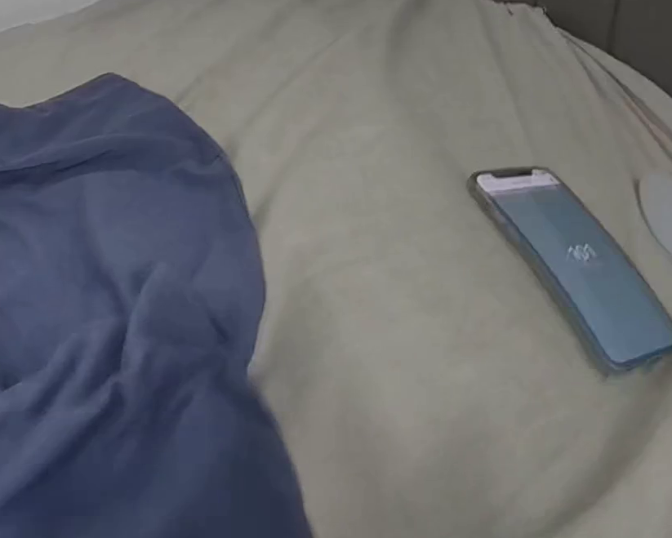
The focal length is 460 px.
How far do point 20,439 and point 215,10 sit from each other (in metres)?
0.598

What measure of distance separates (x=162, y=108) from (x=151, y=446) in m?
0.240

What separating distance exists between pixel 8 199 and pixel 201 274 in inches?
5.68

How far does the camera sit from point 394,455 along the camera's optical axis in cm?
16.0

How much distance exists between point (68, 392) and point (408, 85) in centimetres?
34.3

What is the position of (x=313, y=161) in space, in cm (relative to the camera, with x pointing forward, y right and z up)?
(28.9, -1.1, 6.6)

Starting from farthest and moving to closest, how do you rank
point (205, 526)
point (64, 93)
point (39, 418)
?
1. point (64, 93)
2. point (39, 418)
3. point (205, 526)

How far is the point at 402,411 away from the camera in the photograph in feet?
0.569

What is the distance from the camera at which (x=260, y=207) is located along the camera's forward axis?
25.3 centimetres

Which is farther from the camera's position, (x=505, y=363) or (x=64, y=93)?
(x=64, y=93)

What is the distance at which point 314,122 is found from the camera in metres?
0.323

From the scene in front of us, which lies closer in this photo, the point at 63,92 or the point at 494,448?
the point at 494,448

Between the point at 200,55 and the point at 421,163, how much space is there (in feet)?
0.863

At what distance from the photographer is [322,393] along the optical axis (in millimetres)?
175

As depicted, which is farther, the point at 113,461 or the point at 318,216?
the point at 318,216

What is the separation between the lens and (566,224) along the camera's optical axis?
10.53 inches

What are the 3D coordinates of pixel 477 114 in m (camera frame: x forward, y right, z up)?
(0.356, 0.114, 0.123)

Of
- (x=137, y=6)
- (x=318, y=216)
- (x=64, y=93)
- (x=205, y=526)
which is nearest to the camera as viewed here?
(x=205, y=526)

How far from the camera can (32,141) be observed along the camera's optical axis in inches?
11.06

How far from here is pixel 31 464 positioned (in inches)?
5.89

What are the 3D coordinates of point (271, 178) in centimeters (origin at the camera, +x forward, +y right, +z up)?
(27.3, -3.5, 5.4)

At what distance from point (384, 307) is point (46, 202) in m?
0.219

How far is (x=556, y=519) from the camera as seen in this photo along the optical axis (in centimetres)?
15.1
